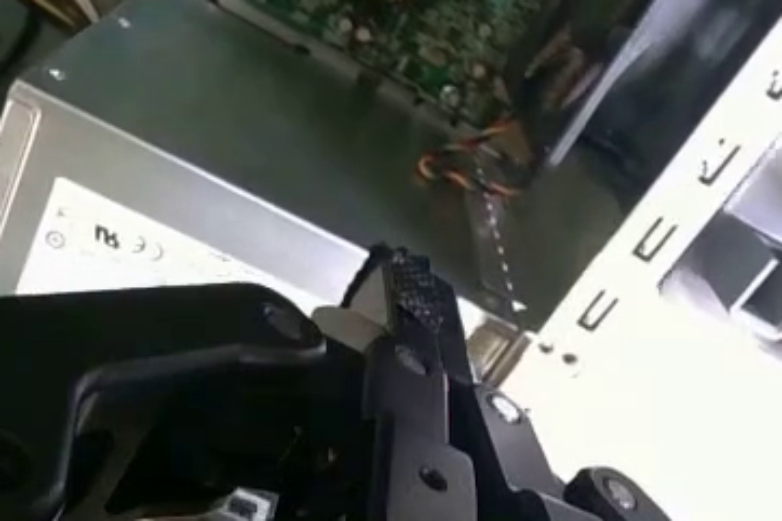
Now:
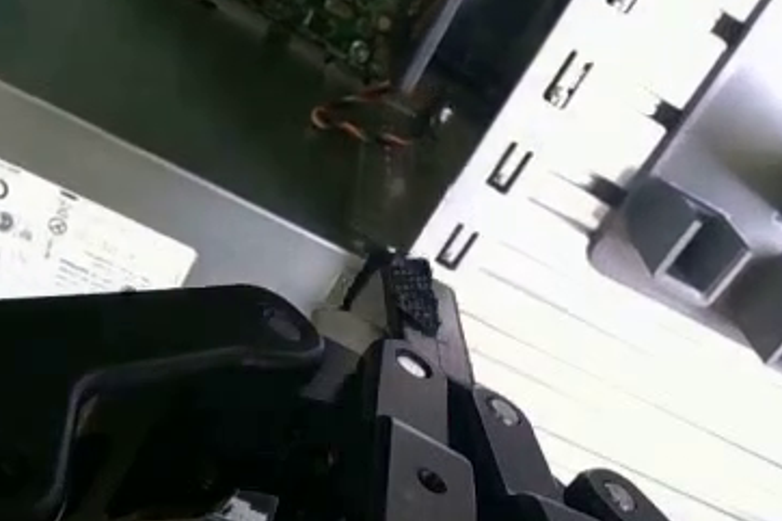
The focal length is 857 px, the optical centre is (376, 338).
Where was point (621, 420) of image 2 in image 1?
[683, 444]
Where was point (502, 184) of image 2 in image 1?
[646, 255]
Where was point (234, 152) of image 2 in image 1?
[367, 211]
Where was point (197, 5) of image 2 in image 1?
[291, 50]
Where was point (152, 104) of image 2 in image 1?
[290, 166]
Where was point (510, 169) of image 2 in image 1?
[655, 241]
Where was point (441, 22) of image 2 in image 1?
[592, 103]
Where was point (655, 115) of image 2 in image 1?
hidden
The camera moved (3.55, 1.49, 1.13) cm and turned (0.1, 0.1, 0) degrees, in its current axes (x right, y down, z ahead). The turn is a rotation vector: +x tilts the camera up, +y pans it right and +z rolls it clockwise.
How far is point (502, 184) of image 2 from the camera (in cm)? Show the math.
In image 1: (646, 255)
Lens distortion: small
Without the rotation = (646, 255) rotated by (-0.1, -0.1, 0) degrees = (644, 257)
Parallax in x = 644 − 502 = 142 px
Pixels from centre = 644 − 376 = 268 px
Depth = (focal length × move right − pixels from centre × move ahead) / parallax = (857 × 3.55 − 268 × 1.13) / 142 = (3042.35 − 302.84) / 142 = 2739.51 / 142 = 19.3 cm
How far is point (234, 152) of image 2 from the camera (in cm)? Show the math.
In image 1: (367, 211)
Lens distortion: small
Without the rotation = (367, 211) rotated by (-0.1, -0.1, 0) degrees = (366, 213)
Parallax in x = 366 − 234 = 132 px
Pixels from centre = 366 − 376 = -10 px
Depth = (focal length × move right − pixels from centre × move ahead) / parallax = (857 × 3.55 − (-10) × 1.13) / 132 = (3042.35 − (-11.3)) / 132 = 3053.65 / 132 = 23.1 cm
